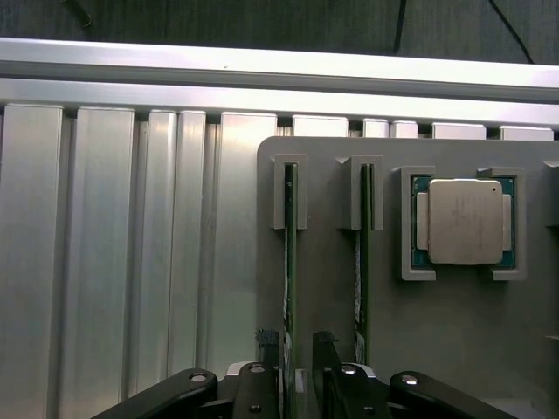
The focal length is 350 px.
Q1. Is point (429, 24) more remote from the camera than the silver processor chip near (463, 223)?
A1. Yes

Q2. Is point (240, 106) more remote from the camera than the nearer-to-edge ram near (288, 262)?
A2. Yes

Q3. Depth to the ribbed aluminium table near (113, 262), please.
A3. 18.7 centimetres

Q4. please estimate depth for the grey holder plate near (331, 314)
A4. 18.0 centimetres

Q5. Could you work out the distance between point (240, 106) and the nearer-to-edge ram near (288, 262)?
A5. 9.1 centimetres

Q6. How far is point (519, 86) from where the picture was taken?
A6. 19.8 centimetres

